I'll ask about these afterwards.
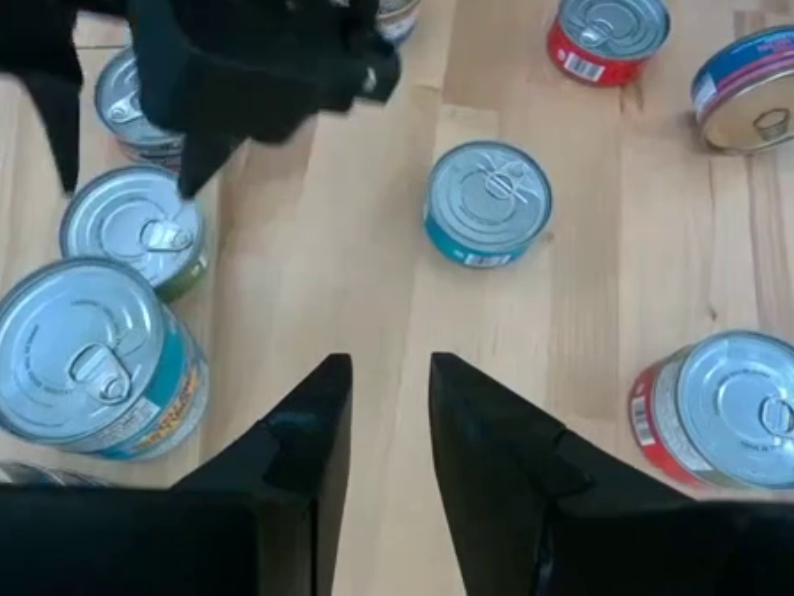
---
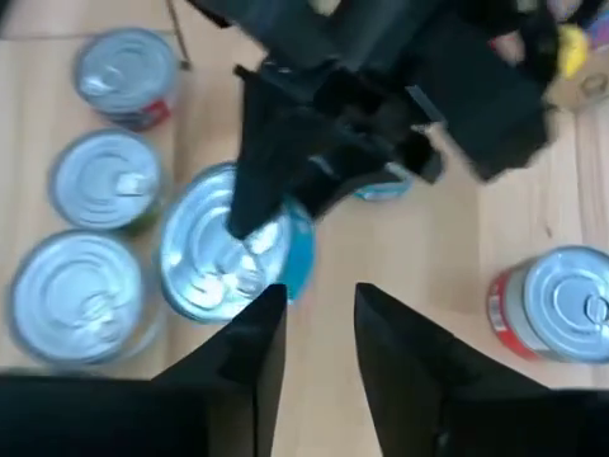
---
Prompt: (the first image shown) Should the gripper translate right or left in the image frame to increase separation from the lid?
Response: Right

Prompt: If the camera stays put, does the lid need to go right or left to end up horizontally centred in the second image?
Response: Left

